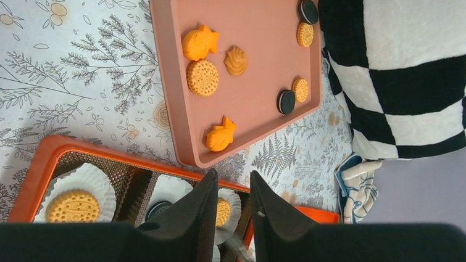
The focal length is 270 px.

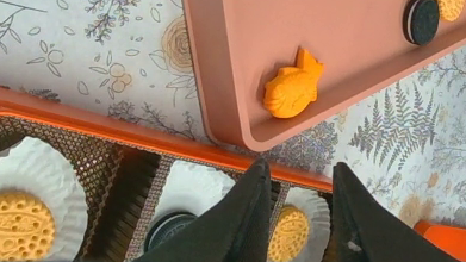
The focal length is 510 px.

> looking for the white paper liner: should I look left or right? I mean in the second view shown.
left
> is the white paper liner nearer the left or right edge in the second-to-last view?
left
